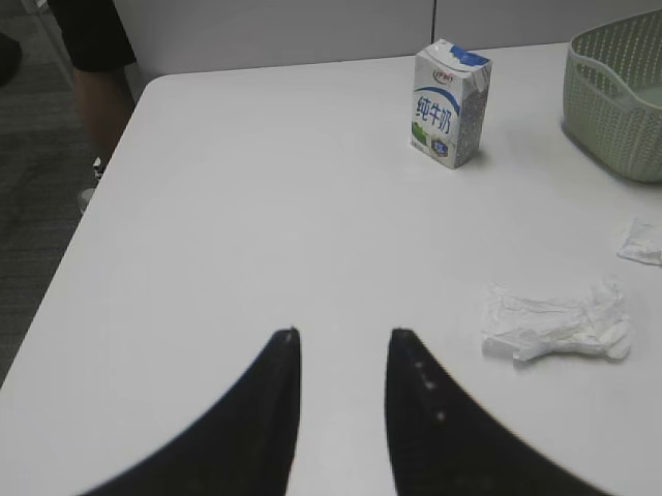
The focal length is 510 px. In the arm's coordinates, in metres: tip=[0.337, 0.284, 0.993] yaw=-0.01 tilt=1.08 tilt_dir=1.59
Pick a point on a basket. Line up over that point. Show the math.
Basket: pixel (612, 90)
Where the gripper would land: below the picture
Error right in the picture ≈ 0.237 m
Error up in the picture ≈ 0.347 m
Picture right, in the arm's axes = (cos(yaw), sin(yaw)) = (cos(-0.01), sin(-0.01)) = (1.000, -0.010)
Picture up, in the arm's axes = (-sin(yaw), cos(yaw)) = (0.010, 1.000)
Move = error right * picture right + error up * picture up = 0.237 * (1.000, -0.010) + 0.347 * (0.010, 1.000) = (0.240, 0.345) m
Goal = tip + move = (0.337, 0.284) + (0.240, 0.345) = (0.577, 0.629) m
Length of the move = sqrt(0.240^2 + 0.345^2) = 0.420 m
Lined up already (within 0.02 m)? 0.420 >= 0.02, so no
